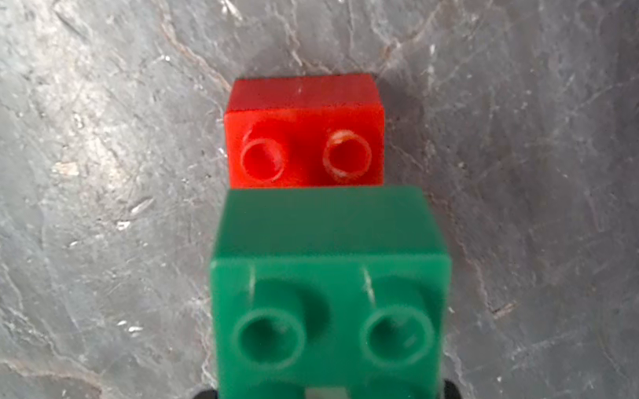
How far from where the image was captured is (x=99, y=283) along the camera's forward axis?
14.2cm

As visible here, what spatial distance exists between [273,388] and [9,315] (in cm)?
10.7

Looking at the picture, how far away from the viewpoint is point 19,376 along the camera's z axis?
157mm

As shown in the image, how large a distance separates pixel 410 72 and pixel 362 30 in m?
0.014

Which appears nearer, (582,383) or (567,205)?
(567,205)

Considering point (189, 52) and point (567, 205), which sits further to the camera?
point (567, 205)

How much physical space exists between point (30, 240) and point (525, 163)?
125 mm

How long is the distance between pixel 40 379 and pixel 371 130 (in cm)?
12.2

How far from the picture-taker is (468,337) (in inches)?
6.14

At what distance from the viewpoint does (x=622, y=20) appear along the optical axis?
113mm

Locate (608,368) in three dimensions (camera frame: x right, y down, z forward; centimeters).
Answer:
(8.5, 4.5, 16.3)

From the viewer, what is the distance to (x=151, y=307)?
147 millimetres

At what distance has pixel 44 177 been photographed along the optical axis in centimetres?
12.7

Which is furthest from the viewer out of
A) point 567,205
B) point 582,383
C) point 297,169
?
point 582,383

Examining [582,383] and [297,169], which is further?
[582,383]

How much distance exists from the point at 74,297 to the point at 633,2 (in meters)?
0.152

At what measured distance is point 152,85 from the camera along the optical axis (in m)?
0.117

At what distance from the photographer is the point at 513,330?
0.155 m

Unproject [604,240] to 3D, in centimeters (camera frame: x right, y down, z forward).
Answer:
(7.4, 0.9, 14.1)

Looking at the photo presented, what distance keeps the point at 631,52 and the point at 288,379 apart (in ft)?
0.331

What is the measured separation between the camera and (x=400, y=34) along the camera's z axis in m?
0.113

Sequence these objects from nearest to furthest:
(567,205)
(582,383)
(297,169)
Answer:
(297,169), (567,205), (582,383)

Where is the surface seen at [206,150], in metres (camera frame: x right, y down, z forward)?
(-0.027, -0.012, 0.125)
